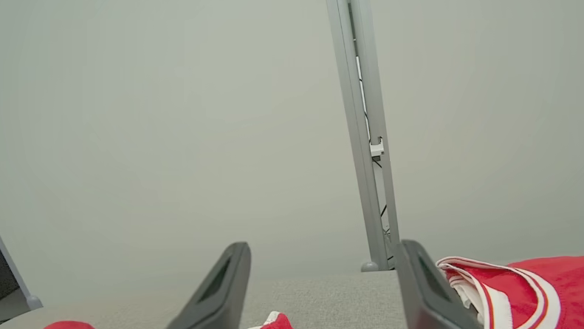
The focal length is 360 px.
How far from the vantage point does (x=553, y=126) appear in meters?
0.619

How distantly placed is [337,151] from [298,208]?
0.485 ft

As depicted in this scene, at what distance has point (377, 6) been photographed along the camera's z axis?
2.180ft

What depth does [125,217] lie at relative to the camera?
867mm

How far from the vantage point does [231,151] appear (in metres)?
0.780

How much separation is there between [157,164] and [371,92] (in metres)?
0.481

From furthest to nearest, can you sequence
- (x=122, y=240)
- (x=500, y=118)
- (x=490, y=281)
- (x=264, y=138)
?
(x=122, y=240) > (x=264, y=138) > (x=500, y=118) > (x=490, y=281)

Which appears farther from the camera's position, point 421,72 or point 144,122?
point 144,122

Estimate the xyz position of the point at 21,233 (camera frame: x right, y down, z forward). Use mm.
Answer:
(-674, 174, 931)

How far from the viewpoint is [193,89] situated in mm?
766

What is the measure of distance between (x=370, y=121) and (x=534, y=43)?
1.009 ft

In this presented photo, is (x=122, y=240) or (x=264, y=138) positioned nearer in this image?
(x=264, y=138)

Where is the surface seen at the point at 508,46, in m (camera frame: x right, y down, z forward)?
(0.373, -0.203, 0.615)

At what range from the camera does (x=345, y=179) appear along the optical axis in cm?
74.4

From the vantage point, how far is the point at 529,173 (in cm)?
64.9

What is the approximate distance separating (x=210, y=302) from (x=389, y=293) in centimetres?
36.7

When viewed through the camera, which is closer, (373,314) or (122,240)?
(373,314)

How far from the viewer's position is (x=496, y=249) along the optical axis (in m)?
0.698

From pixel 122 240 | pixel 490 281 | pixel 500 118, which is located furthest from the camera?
pixel 122 240

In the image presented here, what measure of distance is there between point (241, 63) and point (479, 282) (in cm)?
58.2

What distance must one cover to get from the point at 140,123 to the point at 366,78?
1.575ft

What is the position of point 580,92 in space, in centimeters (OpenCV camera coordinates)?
(49.7, -12.5, 59.5)

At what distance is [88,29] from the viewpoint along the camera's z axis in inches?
30.41
